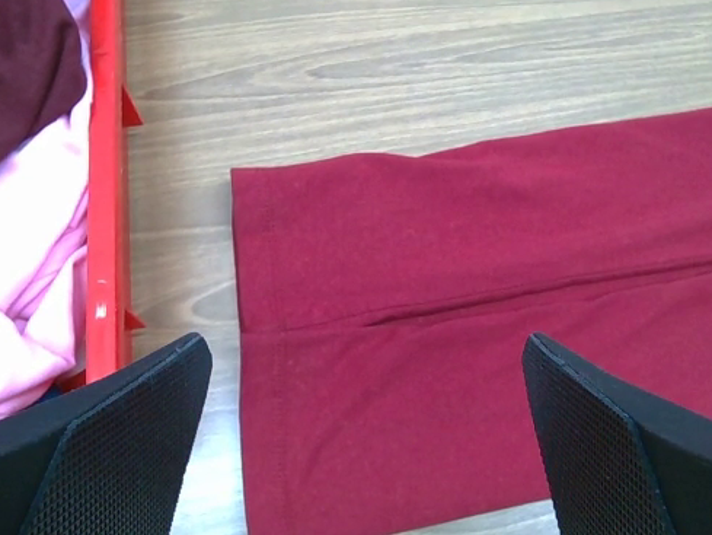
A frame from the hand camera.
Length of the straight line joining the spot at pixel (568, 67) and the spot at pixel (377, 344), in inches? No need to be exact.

I get 11in.

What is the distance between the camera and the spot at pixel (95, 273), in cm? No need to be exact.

Somewhere near 28cm.

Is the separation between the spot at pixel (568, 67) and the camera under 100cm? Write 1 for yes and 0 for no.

1

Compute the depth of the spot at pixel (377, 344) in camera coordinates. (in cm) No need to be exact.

It's 35cm away.

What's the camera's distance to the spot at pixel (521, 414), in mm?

Depth: 332mm.

